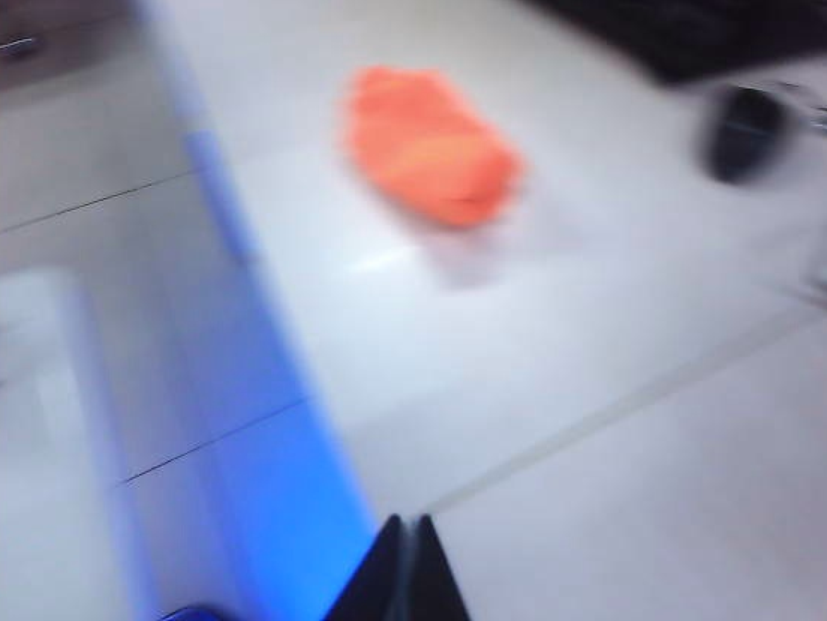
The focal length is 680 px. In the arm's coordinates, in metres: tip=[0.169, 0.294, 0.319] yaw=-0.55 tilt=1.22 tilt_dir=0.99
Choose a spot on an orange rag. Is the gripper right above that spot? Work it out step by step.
Orange rag: at (418, 141)
Where the gripper would land: below the image
Offset right in the image ≈ -0.019 m
Offset up in the image ≈ 0.347 m
Image right, in the arm's axes = (cos(yaw), sin(yaw)) = (cos(-0.55), sin(-0.55)) = (0.853, -0.523)
Image up, in the arm's axes = (-sin(yaw), cos(yaw)) = (0.523, 0.853)
Move = offset right × image right + offset up × image up = -0.019 × (0.853, -0.523) + 0.347 × (0.523, 0.853) = (0.165, 0.306) m
Goal = tip + move = (0.169, 0.294) + (0.165, 0.306) = (0.334, 0.600) m
Length of the move = √(0.165² + 0.306²) = 0.348 m
Lined up (within 0.02 m)? 0.348 ≥ 0.02, so no
